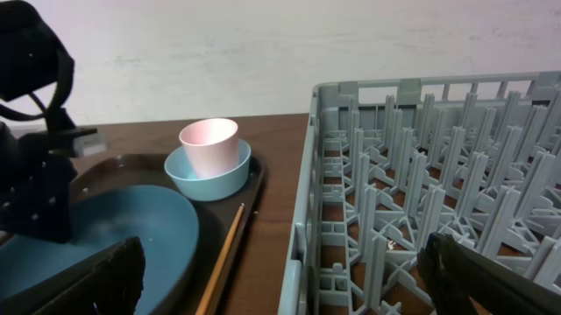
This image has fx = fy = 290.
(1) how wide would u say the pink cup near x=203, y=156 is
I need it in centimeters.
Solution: approx. 6.7 centimeters
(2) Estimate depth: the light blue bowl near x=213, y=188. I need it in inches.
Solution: approx. 14.3 inches
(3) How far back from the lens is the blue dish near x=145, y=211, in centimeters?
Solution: approx. 33.4 centimeters
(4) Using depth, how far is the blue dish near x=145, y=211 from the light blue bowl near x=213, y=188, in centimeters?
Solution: approx. 8.3 centimeters
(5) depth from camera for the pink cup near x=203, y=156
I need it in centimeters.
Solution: approx. 34.9 centimeters
